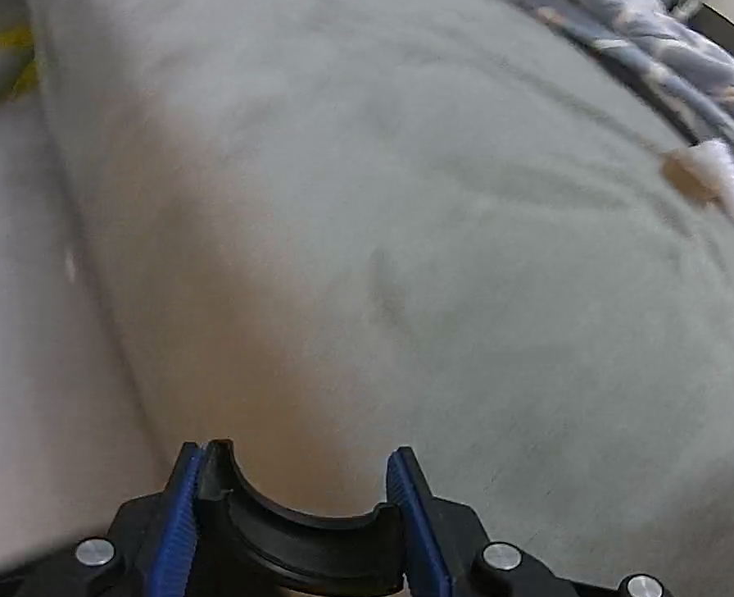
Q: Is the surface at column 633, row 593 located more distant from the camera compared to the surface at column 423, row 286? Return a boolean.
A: false
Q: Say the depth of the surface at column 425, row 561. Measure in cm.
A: roughly 8.2 cm
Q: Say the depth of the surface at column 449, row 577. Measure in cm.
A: roughly 7.4 cm
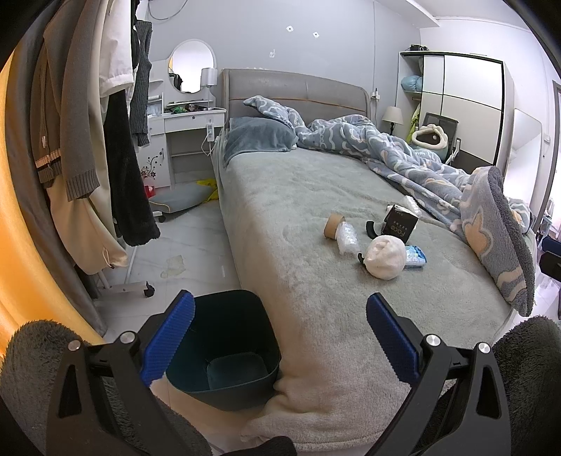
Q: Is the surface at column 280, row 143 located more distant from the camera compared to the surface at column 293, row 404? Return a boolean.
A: true
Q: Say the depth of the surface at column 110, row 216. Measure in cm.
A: roughly 46.8 cm
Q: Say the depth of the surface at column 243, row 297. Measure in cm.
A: roughly 46.8 cm
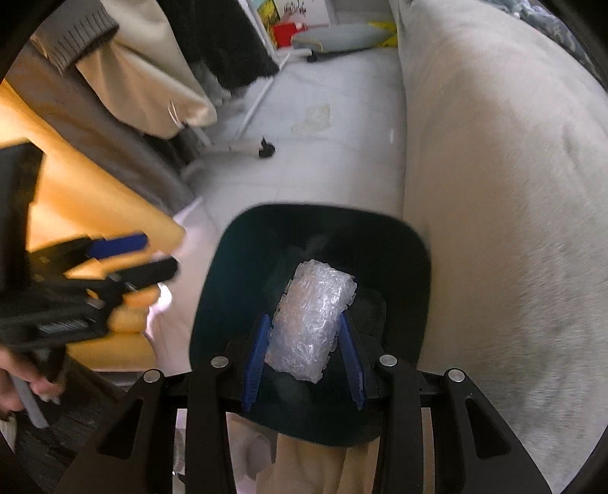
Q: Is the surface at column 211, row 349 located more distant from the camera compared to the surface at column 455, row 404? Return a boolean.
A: true
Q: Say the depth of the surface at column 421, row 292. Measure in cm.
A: roughly 18.4 cm
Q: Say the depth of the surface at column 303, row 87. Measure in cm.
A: roughly 73.8 cm
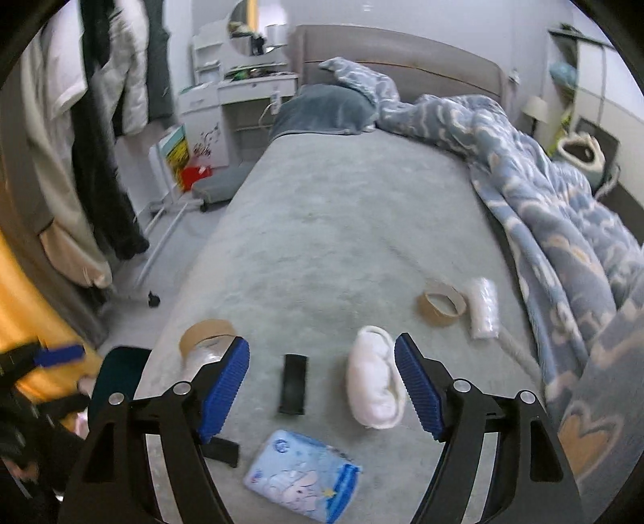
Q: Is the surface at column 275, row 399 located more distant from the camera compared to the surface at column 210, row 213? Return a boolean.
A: false
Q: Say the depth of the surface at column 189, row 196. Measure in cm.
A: roughly 131.3 cm
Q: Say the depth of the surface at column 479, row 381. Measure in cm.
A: roughly 19.0 cm
